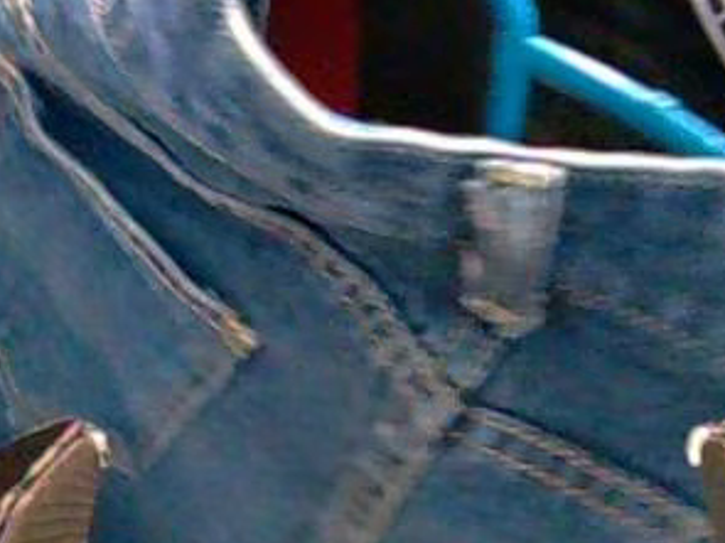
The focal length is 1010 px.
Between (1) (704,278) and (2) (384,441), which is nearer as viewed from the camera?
(1) (704,278)

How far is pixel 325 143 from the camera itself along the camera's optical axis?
0.590 ft

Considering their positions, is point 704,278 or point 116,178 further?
point 116,178

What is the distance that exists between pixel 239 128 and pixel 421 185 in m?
0.041

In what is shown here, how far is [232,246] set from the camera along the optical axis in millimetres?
227

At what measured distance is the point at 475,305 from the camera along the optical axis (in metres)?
0.186

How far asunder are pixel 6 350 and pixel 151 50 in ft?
0.439

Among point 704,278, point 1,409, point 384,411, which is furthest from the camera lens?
point 1,409

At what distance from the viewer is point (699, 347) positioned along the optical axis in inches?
6.43

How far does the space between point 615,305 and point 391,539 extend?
90 mm

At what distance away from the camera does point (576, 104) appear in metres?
0.184

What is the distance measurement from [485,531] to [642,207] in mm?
88

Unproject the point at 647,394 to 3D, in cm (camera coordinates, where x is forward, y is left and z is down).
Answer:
(17.6, -5.0, 2.2)

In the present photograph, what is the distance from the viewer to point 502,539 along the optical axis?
20.9cm

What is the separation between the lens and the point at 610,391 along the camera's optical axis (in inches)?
7.13

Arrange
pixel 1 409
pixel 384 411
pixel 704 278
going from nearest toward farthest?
pixel 704 278 → pixel 384 411 → pixel 1 409

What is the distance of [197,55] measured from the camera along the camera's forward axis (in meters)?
0.192

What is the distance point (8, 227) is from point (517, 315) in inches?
6.12

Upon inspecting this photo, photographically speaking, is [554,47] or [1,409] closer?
[554,47]

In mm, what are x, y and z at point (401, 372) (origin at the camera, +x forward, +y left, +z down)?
(206, -8, 21)

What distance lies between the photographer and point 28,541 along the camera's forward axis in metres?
0.083

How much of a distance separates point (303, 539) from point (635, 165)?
0.142 metres

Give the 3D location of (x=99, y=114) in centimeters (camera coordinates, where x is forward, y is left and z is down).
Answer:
(22.9, 6.0, -3.6)
